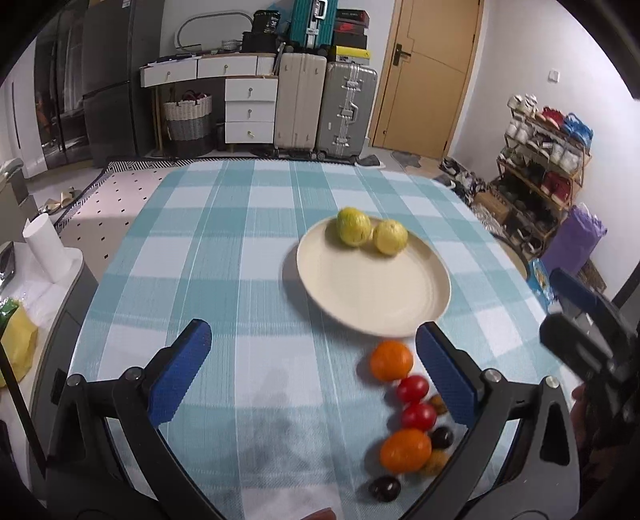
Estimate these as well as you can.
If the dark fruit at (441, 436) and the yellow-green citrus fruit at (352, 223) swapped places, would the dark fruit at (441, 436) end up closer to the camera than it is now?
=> no
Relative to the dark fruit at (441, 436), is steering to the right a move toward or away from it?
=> toward
